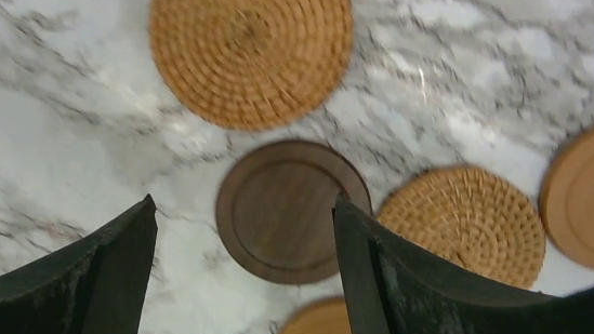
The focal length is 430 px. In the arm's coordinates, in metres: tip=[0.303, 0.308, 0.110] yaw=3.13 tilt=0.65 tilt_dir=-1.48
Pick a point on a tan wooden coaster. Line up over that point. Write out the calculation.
Tan wooden coaster: at (572, 200)
Spot straight below the gripper: (263, 152)
Offset right in the picture: about 0.169 m
Offset up in the picture: about -0.026 m
Picture right, in the arm's axes = (cos(yaw), sin(yaw)) = (cos(3.13), sin(3.13)) = (-1.000, 0.012)
Picture up, in the arm's axes = (-sin(yaw), cos(yaw)) = (-0.012, -1.000)
Move = offset right * picture right + offset up * picture up = 0.169 * (-1.000, 0.012) + (-0.026) * (-0.012, -1.000) = (-0.169, 0.028) m
New position = tip + move = (0.303, 0.308) + (-0.169, 0.028) = (0.134, 0.336) m
Distance to move = sqrt((-0.169)^2 + 0.028^2) = 0.171 m
Lined up before the move (within 0.02 m)? 0.171 >= 0.02, so no
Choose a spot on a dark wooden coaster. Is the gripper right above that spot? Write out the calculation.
Dark wooden coaster: at (276, 197)
Spot straight below the gripper: (263, 152)
Offset right in the picture: about 0.007 m
Offset up in the picture: about -0.026 m
Picture right, in the arm's axes = (cos(yaw), sin(yaw)) = (cos(3.13), sin(3.13)) = (-1.000, 0.012)
Picture up, in the arm's axes = (-sin(yaw), cos(yaw)) = (-0.012, -1.000)
Move = offset right * picture right + offset up * picture up = 0.007 * (-1.000, 0.012) + (-0.026) * (-0.012, -1.000) = (-0.007, 0.026) m
New position = tip + move = (0.303, 0.308) + (-0.007, 0.026) = (0.296, 0.334) m
Distance to move = sqrt((-0.007)^2 + 0.026^2) = 0.027 m
Lined up (within 0.02 m)? 0.027 >= 0.02, so no
